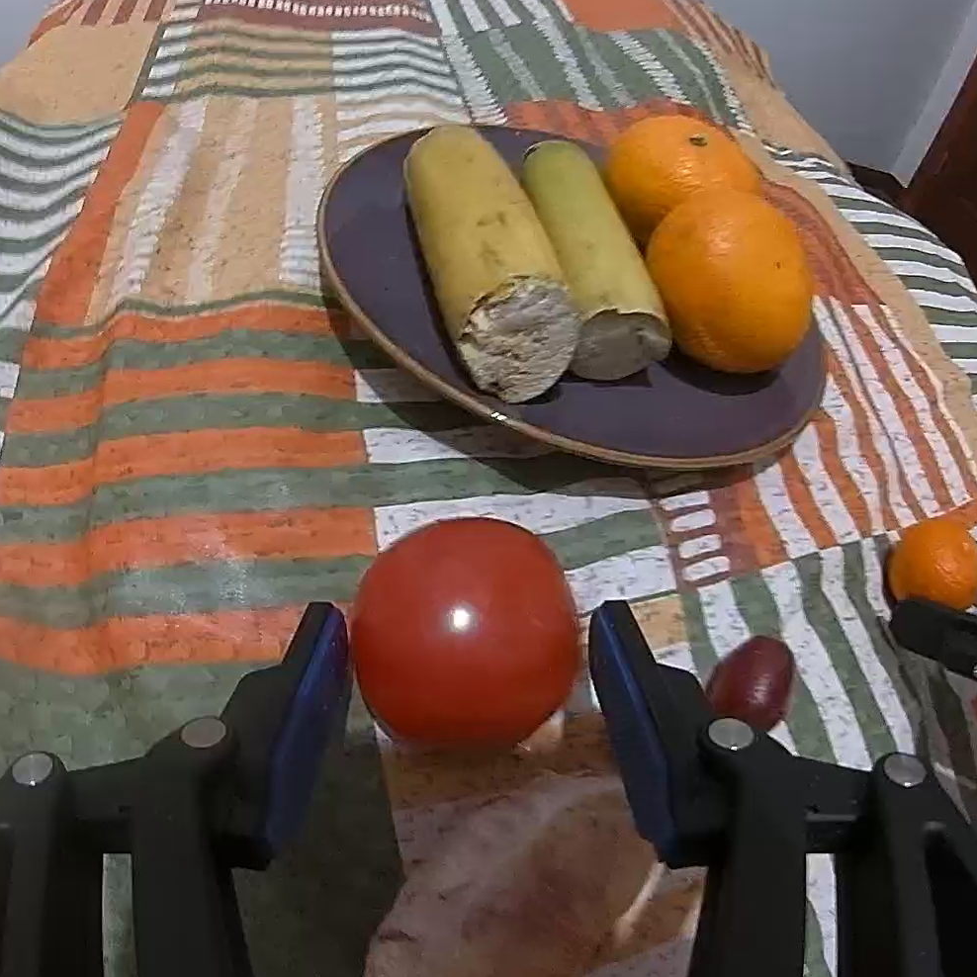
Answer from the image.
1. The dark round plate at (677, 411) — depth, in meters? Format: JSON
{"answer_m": 0.18}
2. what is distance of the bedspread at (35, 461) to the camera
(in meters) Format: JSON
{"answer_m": 0.14}
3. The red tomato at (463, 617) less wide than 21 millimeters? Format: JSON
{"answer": false}
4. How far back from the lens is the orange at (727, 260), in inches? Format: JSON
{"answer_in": 7}
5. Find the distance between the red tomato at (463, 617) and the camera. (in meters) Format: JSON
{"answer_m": 0.10}
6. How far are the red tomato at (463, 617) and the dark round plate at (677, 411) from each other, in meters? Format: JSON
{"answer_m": 0.12}
